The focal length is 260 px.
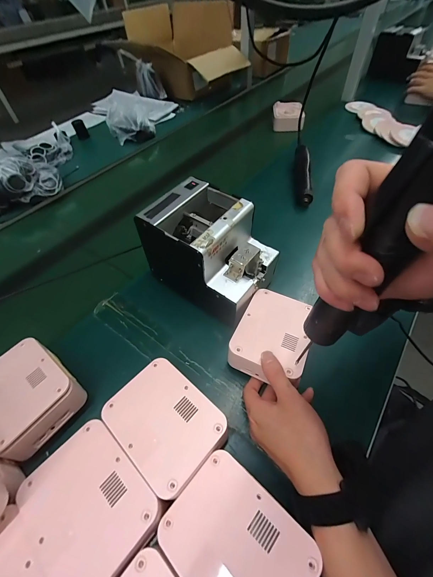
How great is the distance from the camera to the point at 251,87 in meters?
1.11

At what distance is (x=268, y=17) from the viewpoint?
2.02 metres

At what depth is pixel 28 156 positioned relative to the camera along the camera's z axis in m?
0.75

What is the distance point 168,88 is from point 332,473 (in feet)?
4.20

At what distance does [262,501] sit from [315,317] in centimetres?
18.8

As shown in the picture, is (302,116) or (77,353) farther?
(302,116)

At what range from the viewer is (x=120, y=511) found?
0.24 meters

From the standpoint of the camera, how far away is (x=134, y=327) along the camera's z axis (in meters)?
0.42

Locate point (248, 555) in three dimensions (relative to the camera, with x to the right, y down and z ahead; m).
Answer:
(0.028, 0.235, 0.225)

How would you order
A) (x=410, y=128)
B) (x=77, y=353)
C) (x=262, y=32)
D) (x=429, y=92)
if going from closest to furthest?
(x=77, y=353) < (x=410, y=128) < (x=429, y=92) < (x=262, y=32)

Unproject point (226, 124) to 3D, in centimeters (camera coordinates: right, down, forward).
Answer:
(4.0, -64.3, 100.2)

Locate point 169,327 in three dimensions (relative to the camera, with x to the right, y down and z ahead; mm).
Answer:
(-77, 64, 419)

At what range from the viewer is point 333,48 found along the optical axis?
5.503ft

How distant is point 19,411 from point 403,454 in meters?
0.45

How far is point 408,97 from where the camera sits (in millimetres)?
897

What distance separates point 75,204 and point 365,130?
89.8cm

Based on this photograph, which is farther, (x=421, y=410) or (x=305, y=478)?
(x=421, y=410)

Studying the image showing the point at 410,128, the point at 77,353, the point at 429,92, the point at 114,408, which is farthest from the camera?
the point at 429,92

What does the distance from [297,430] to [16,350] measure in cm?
37.1

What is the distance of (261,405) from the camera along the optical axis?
0.29 metres

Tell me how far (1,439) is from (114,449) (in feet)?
0.39

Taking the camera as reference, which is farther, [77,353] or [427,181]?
[77,353]

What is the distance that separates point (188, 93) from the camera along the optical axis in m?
1.02
